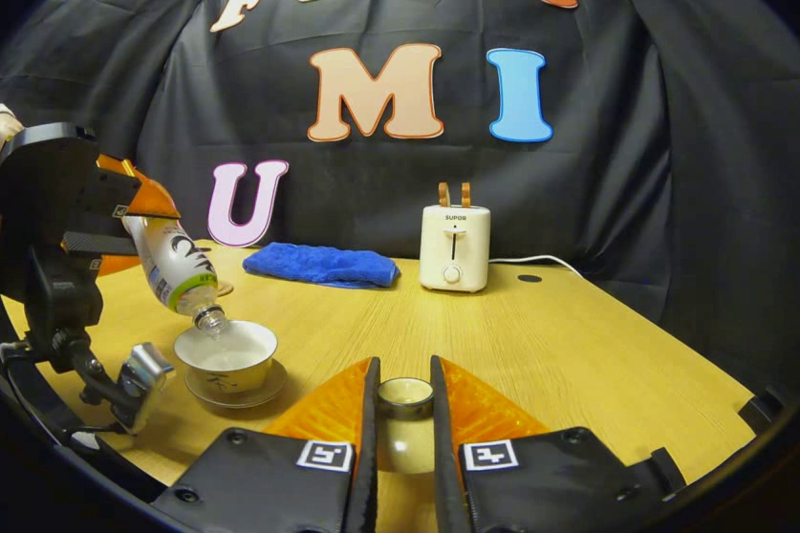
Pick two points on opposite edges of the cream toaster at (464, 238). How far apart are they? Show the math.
Actual span ≈ 13.4 cm
Opposite edges: (421, 235), (490, 240)
Span in pixels = sqrt((490 - 421)^2 + (240 - 235)^2) = 69 px
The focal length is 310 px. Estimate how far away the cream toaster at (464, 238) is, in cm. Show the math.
Depth = focal length * actual span / span in pixels = 310 * 13.4 / 69 = 60.2 cm
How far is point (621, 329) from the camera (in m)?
0.375
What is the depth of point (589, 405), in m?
0.208
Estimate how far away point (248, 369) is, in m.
0.194
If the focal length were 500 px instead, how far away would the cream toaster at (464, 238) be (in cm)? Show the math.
Depth = focal length * actual span / span in pixels = 500 * 13.4 / 69 = 97.1 cm
